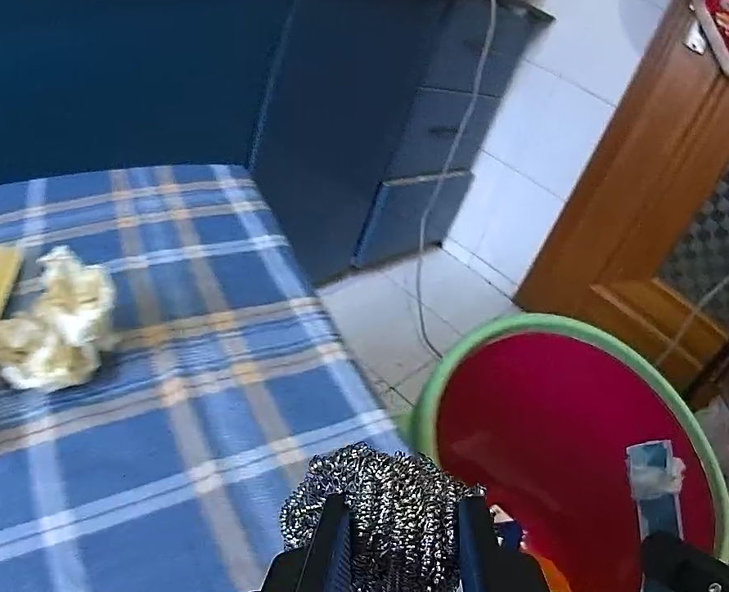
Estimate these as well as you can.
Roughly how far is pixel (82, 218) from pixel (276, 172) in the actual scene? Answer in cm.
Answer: 58.7
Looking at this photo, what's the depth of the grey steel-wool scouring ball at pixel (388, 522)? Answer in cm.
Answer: 10.7
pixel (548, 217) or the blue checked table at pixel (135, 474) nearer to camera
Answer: blue checked table at pixel (135, 474)
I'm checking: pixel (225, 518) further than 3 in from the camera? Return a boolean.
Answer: True
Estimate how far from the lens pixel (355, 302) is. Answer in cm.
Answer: 123.5
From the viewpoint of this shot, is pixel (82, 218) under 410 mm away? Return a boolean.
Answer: True
